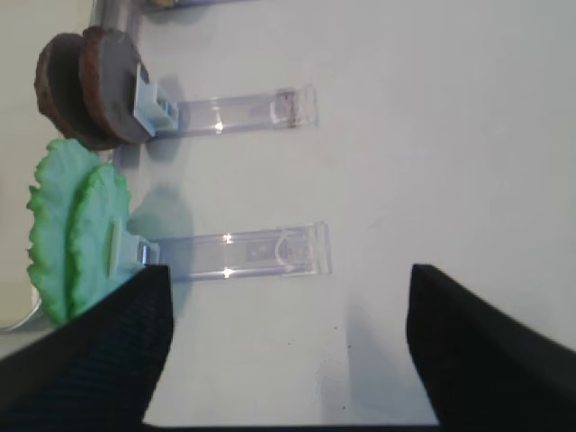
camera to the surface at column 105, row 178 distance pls about 28.4 cm
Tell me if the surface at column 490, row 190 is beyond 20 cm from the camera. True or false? true
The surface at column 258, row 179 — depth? about 35.0 cm
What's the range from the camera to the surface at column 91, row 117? about 30.3 cm
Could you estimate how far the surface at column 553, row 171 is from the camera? about 32.3 cm
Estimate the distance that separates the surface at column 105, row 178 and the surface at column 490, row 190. about 26.8 cm
